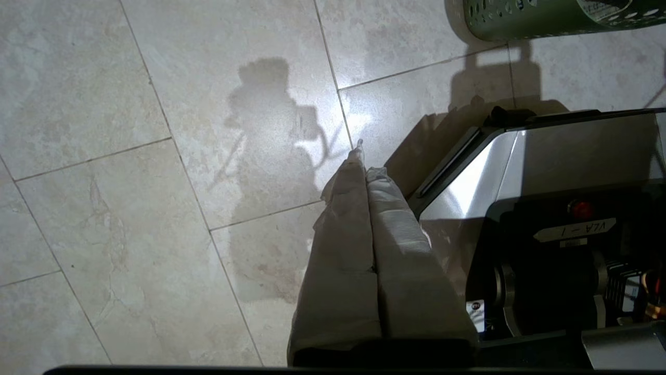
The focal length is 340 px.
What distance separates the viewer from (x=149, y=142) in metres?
0.685

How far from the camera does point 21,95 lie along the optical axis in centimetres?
65.6

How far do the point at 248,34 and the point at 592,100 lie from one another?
2.294ft

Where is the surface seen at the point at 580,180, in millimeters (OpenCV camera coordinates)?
(354, -17, 470)

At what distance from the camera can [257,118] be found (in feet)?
2.189

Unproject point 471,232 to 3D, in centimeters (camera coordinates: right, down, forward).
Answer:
(20.9, 5.9, 49.8)

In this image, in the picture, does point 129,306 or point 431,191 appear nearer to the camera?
point 431,191

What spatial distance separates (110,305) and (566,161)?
949 millimetres

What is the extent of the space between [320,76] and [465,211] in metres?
0.367

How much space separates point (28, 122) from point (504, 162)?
2.874ft

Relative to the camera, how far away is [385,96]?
65.2 cm

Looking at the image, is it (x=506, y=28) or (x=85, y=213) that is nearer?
(x=506, y=28)

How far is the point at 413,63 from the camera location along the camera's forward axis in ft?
2.089

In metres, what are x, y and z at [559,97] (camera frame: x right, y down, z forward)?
(0.463, -0.193, 0.670)

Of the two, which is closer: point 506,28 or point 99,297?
point 506,28

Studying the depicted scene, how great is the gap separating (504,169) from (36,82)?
33.49 inches

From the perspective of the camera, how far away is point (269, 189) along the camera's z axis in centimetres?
70.4

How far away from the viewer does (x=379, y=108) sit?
658 millimetres

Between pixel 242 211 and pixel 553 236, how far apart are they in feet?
1.868

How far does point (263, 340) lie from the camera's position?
2.615 ft

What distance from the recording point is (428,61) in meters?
0.637
